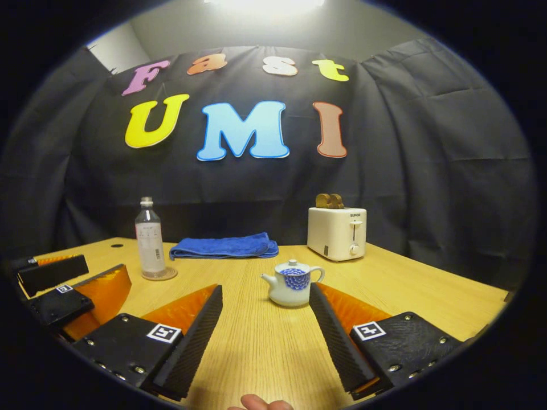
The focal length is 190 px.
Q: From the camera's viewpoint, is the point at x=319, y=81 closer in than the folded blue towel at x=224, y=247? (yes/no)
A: No
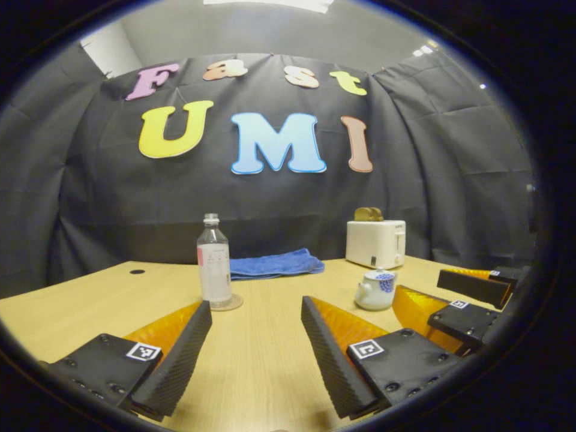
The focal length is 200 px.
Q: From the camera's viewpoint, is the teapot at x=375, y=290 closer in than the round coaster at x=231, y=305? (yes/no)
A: Yes
